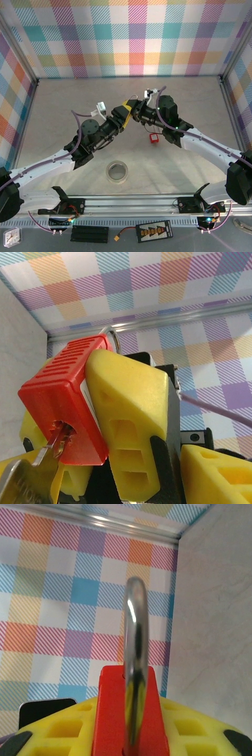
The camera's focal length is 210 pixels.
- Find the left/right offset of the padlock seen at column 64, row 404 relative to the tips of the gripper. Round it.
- 0.02 m left.
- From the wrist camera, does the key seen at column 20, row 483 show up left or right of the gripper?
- Left.
